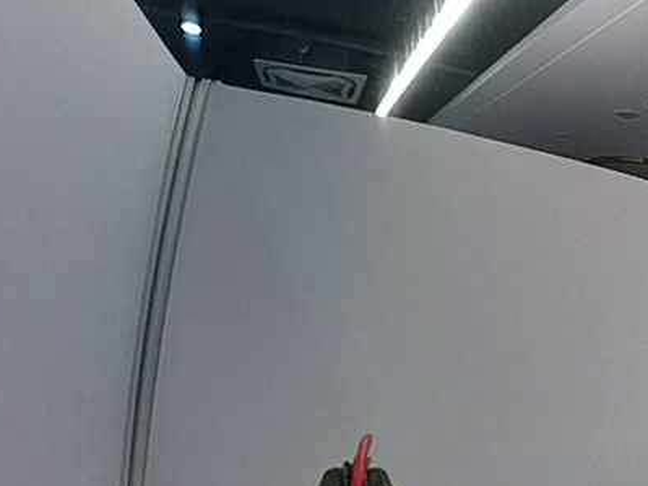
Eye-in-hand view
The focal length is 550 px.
Question: distance camera pixel column 423, row 298
(in cm) Tell me briefly.
Answer: 75.1 cm from the camera.

Question: how far apart pixel column 549, row 483 and pixel column 106, row 99
(in cm) Tell me briefly.
Answer: My estimate is 81.5 cm.

Question: Pixel column 56, row 303 closer than pixel column 218, row 269? Yes or no?
Answer: Yes

Question: what is distance of pixel column 106, row 99 to the camera
(in cm) Tell me briefly.
Answer: Around 47.6 cm.

Question: What's the camera depth reading for pixel column 432, row 280, in cm? Tell me briefly.
Answer: It's about 75.2 cm away.

Question: Depth of pixel column 549, row 483 from the viewer, in cm? Tell me briefly.
Answer: Around 76.5 cm.

